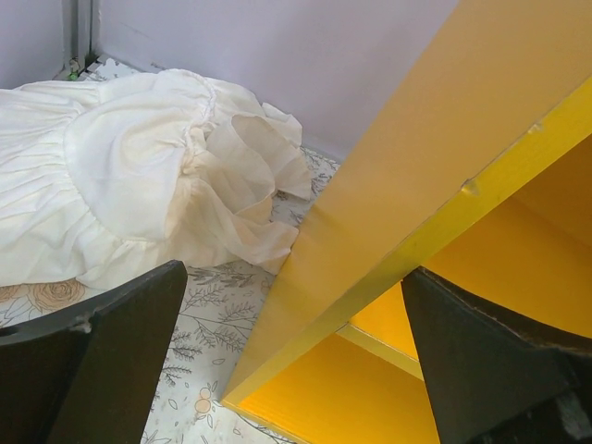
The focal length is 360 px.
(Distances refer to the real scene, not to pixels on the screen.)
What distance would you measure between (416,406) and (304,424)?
13.1 cm

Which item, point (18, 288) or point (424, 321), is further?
point (18, 288)

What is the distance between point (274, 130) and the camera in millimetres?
455

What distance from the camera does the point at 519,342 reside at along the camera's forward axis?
0.235ft

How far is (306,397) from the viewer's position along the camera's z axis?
325 millimetres

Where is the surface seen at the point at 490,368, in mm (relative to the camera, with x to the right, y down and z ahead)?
(44, 32, 81)

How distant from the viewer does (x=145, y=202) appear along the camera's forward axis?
28.6 centimetres

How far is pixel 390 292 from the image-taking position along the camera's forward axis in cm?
20.0

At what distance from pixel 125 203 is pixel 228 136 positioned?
5.32 inches

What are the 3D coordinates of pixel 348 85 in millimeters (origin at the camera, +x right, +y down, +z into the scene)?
(73, -209, 528)

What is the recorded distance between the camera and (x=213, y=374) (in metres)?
0.314

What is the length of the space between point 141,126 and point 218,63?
0.245m

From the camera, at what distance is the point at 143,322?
0.114 meters

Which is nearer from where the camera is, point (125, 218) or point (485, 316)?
point (485, 316)

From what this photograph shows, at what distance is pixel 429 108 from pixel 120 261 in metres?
0.257

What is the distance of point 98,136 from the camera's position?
32.0 cm

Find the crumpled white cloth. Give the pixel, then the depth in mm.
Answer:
(120, 185), 282 mm

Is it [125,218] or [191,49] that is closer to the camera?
[125,218]
